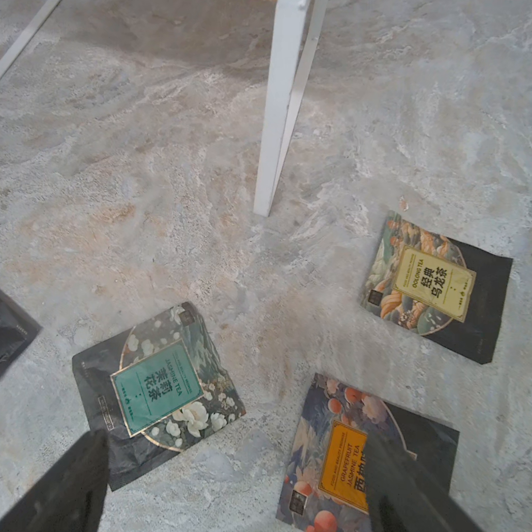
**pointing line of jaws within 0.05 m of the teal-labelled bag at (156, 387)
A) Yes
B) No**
B

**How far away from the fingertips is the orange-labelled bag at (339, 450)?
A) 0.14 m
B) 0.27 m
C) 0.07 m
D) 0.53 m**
A

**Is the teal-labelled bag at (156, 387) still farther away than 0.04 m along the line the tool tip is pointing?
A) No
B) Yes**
B

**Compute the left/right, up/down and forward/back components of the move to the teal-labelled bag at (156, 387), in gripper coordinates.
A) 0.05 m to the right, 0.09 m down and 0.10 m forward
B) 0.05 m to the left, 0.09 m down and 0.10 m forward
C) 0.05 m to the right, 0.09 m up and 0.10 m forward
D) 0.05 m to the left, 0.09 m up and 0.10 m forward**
B

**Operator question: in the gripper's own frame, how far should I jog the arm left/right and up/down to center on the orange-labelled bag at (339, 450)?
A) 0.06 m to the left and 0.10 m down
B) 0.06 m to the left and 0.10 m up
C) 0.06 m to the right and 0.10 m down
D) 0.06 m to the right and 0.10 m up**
C

